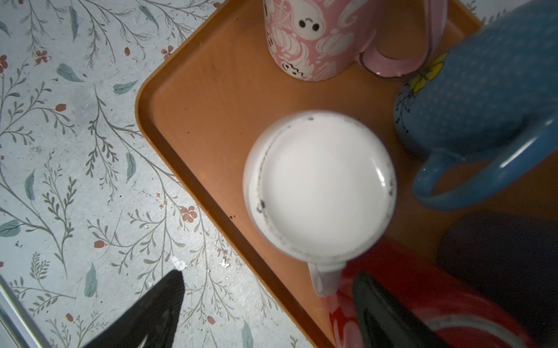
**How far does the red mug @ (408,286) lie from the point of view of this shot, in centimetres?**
10.2

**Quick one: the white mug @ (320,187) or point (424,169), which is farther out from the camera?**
point (424,169)

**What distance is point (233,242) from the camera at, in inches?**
6.7

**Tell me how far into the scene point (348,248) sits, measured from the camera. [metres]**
0.072

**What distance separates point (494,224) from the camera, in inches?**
5.6

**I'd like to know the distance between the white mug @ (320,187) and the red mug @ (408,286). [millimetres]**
79

